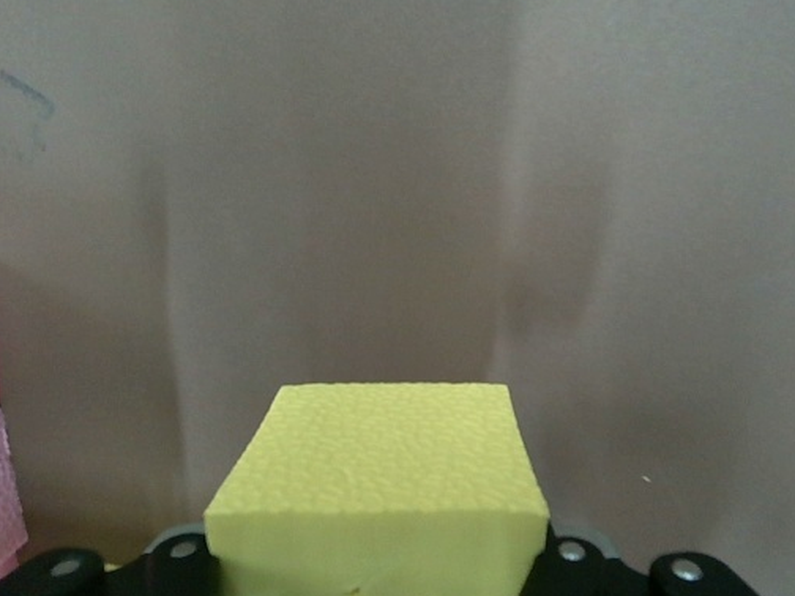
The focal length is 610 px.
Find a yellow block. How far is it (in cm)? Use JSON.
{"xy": [374, 525], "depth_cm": 10.6}
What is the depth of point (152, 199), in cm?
20.0
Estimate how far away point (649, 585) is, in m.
0.11
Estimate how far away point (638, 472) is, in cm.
20.8
